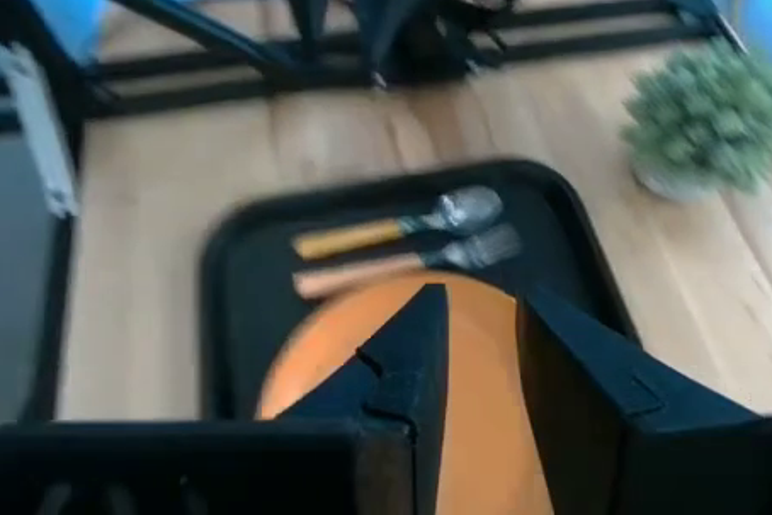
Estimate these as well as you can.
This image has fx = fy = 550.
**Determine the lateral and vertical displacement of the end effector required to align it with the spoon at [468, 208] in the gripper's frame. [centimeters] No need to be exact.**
2 centimeters to the right; 13 centimeters down

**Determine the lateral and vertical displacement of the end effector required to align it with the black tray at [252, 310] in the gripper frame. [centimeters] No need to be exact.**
17 centimeters to the left; 20 centimeters down

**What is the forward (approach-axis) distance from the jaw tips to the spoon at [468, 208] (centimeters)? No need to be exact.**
41 centimeters

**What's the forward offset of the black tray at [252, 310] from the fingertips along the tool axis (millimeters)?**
324 millimeters

